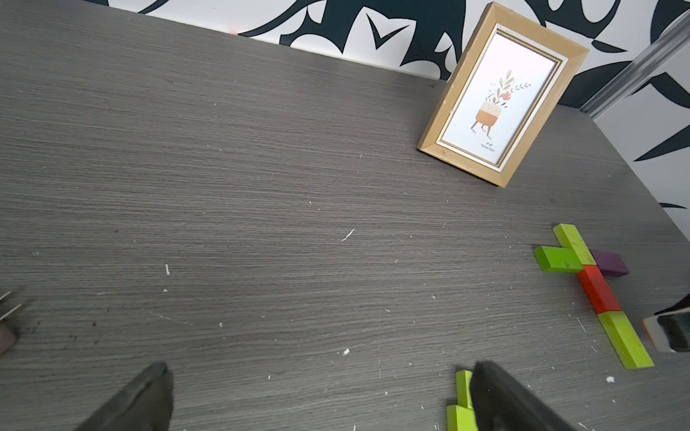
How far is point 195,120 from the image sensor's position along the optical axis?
1.191 feet

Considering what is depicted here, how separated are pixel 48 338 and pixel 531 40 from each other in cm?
57.8

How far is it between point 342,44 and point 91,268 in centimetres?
48.4

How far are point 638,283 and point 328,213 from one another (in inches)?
18.49

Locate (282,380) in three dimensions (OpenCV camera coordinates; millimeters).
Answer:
(-52, 127, 257)

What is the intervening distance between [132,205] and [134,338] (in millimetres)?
119

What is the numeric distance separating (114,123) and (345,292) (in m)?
0.31

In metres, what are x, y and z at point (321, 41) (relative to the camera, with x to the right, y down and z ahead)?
(-0.041, -0.281, 0.527)

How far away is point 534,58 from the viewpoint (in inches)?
16.67

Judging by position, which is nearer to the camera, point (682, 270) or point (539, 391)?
point (539, 391)

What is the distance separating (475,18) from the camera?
558 mm

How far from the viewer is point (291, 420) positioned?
0.806ft

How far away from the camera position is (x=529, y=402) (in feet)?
0.26

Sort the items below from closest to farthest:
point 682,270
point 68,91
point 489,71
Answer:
point 68,91
point 489,71
point 682,270

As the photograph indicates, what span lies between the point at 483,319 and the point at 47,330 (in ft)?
1.31

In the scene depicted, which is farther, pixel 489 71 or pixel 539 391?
pixel 489 71

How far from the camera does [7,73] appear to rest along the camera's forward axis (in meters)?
0.30

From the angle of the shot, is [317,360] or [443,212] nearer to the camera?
[317,360]

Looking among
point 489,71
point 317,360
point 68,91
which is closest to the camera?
point 317,360

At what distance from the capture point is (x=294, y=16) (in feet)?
1.60

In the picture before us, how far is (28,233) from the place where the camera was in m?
0.24

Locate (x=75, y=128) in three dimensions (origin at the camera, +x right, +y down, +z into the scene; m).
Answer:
(-0.284, -0.086, 0.301)

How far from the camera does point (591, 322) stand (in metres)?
0.42
